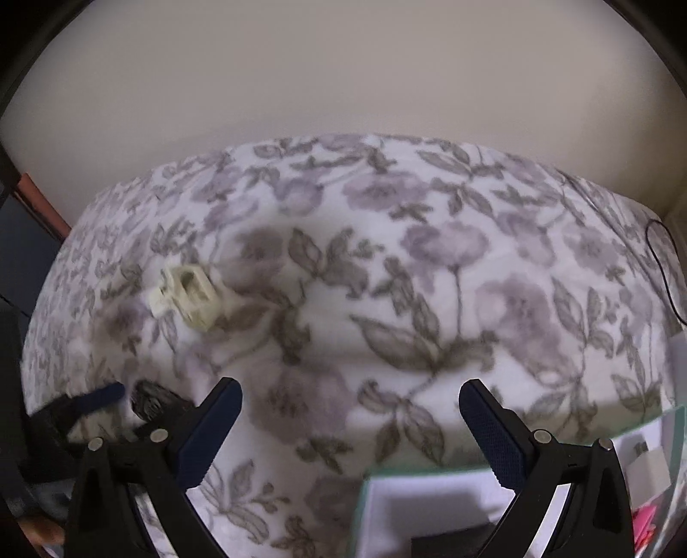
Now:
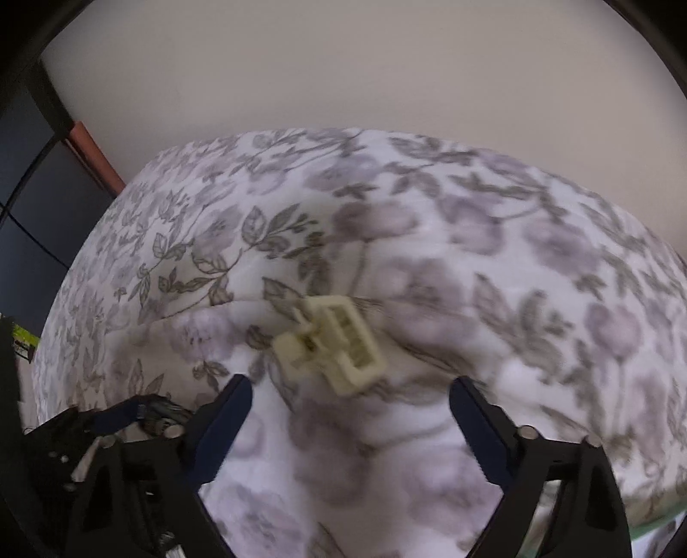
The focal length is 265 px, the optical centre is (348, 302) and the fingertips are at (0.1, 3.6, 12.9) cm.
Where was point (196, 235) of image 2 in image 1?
[123, 254]
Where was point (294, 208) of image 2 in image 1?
[182, 219]
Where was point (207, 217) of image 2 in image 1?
[130, 240]
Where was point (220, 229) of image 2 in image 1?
[137, 246]
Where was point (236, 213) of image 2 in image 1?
[147, 231]
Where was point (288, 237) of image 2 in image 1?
[177, 240]
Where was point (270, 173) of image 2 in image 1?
[170, 196]
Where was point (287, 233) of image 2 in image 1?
[177, 237]
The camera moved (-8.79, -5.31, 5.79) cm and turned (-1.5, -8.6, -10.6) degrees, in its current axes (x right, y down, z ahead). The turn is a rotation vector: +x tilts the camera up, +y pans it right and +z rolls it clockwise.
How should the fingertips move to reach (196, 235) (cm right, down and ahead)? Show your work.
Same point in image 1: (123, 254)
Lens distortion: too large to triangulate
Depth by eye ≈ 24.6 cm
Right of the camera ≈ -16.4 cm
Down from the camera ≈ -7.3 cm
Offset = (right, down, depth) - fingertips = (-16.4, -7.3, 24.6) - (0.1, 3.6, 12.9) = (-16.5, -10.9, 11.7) cm
Between the fingers? no
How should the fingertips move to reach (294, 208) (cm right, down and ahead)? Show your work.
Same point in image 1: (182, 219)
Lens distortion: too large to triangulate
Depth by eye ≈ 22.5 cm
Right of the camera ≈ -4.8 cm
Down from the camera ≈ -8.4 cm
Offset = (right, down, depth) - fingertips = (-4.8, -8.4, 22.5) - (0.1, 3.6, 12.9) = (-4.9, -12.0, 9.6) cm
Between the fingers? no
